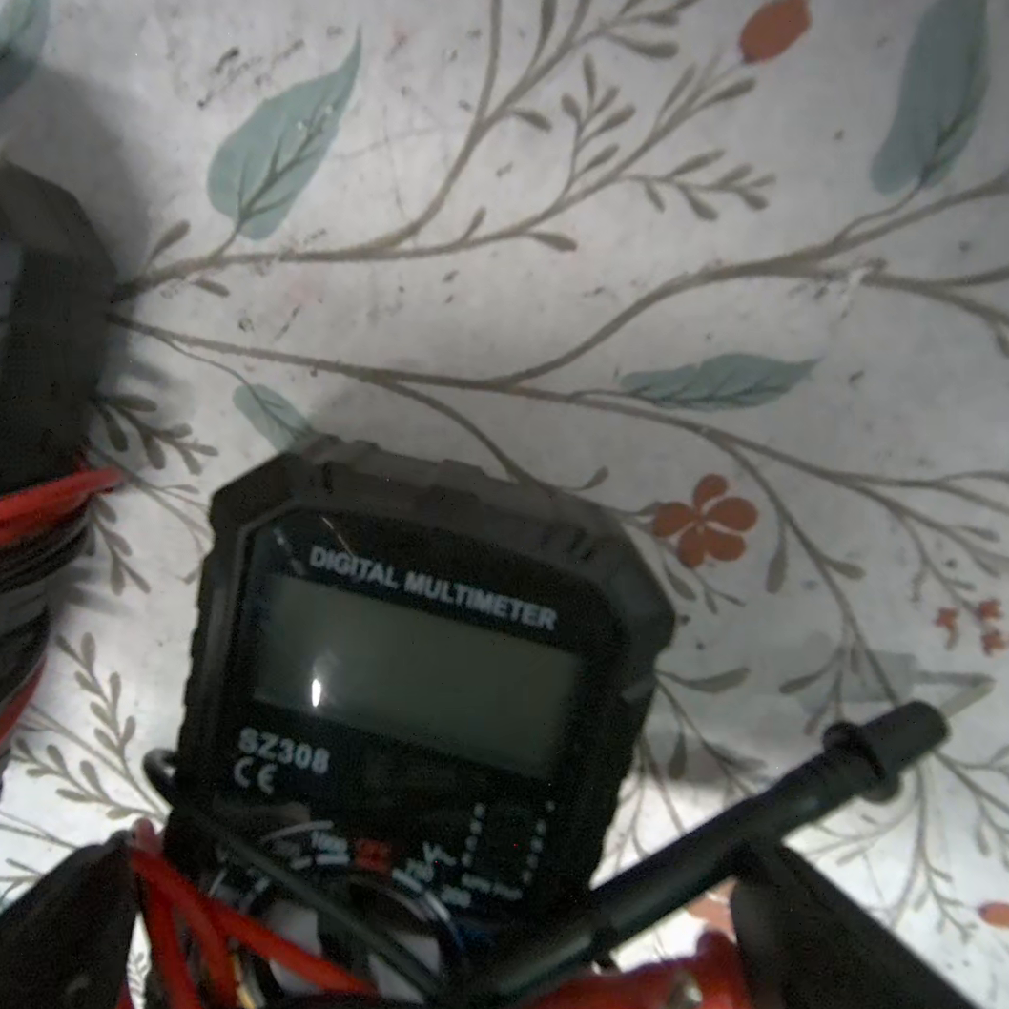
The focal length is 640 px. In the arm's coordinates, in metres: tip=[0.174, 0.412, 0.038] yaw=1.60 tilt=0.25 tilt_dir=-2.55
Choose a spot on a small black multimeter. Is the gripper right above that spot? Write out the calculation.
Small black multimeter: at (416, 647)
Going straight down, the gripper lands at: (445, 881)
Gap right in the picture ≈ -0.005 m
Gap up in the picture ≈ 0.034 m
Picture right, in the arm's axes = (cos(yaw), sin(yaw)) = (cos(1.60), sin(1.60)) = (-0.029, 1.000)
Picture up, in the arm's axes = (-sin(yaw), cos(yaw)) = (-1.000, -0.029)
Move = gap right × picture right + gap up × picture up = -0.005 × (-0.029, 1.000) + 0.034 × (-1.000, -0.029) = (-0.034, -0.006) m
Target = tip + move = (0.174, 0.412) + (-0.034, -0.006) = (0.140, 0.406) m
Distance to move = √((-0.034)² + (-0.006)²) = 0.035 m
Lined up (within 0.02 m)? 0.035 ≥ 0.02, so no
